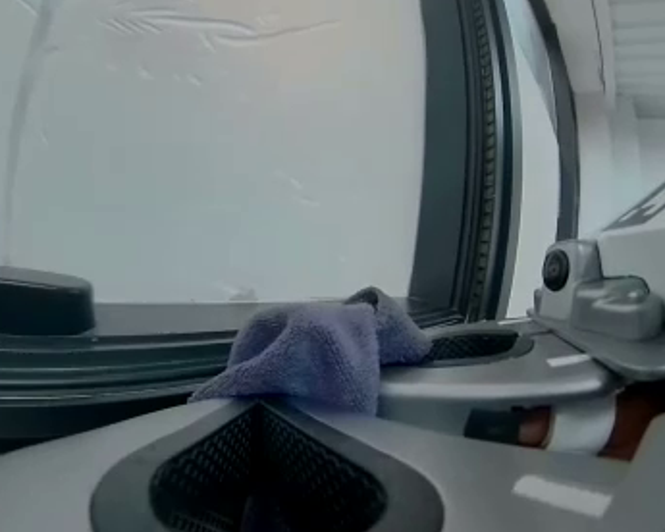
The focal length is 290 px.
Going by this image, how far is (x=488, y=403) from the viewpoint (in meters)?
0.076

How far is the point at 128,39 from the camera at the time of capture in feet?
0.395

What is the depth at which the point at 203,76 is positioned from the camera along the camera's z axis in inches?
6.32

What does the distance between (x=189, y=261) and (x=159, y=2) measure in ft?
0.594

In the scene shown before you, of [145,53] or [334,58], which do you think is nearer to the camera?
[145,53]

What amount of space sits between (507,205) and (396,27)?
248 mm

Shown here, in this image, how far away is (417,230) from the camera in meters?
0.362

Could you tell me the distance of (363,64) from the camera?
0.269 m

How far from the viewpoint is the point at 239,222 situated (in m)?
0.199

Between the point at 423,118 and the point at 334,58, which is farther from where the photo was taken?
the point at 423,118

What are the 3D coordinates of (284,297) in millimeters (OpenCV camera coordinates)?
(-39, 27, 239)

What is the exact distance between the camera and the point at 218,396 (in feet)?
0.307

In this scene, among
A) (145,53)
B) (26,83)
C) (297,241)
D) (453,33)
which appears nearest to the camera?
(26,83)

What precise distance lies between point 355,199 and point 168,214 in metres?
0.178

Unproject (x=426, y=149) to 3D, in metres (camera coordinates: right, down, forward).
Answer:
(0.120, -0.141, 0.351)

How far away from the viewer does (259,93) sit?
19.3 cm

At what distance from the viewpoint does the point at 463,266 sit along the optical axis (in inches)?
12.80

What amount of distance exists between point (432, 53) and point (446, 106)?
0.083 meters

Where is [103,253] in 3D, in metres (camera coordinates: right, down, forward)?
(-0.132, -0.007, 0.135)

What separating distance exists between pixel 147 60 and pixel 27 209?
0.117 meters

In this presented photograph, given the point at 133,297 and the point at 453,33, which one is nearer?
the point at 133,297

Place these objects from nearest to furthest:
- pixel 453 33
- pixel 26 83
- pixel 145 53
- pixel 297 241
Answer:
pixel 26 83 → pixel 145 53 → pixel 297 241 → pixel 453 33

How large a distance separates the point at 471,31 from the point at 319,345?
0.418 m
